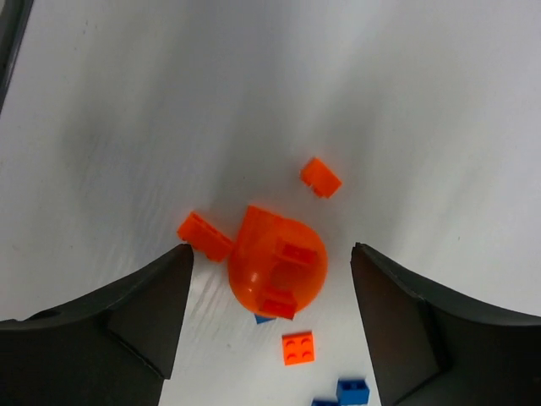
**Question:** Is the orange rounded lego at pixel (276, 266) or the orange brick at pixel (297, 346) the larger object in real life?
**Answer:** The orange rounded lego.

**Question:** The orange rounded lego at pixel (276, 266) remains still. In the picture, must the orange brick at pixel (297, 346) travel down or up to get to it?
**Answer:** Up.

